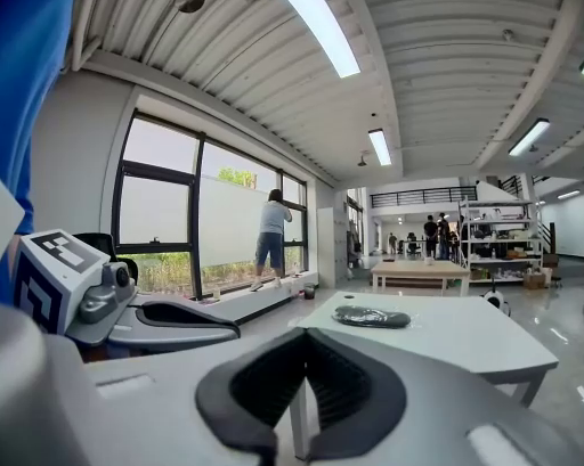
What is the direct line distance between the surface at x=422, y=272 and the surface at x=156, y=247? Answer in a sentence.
The surface at x=422, y=272 and the surface at x=156, y=247 sit about 2.90 metres from each other.
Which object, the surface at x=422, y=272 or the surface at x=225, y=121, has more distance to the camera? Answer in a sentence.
Between the surface at x=422, y=272 and the surface at x=225, y=121, the one lying at greater depth is the surface at x=225, y=121.
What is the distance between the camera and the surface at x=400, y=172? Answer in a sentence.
From the lens, the surface at x=400, y=172 is about 3.70 metres away.
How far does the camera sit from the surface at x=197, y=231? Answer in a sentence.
As far as I can tell, the surface at x=197, y=231 is 2.11 metres from the camera.
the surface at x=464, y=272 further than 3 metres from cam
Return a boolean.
false
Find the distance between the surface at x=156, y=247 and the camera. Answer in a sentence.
Measured from the camera, the surface at x=156, y=247 is 1.74 metres away.
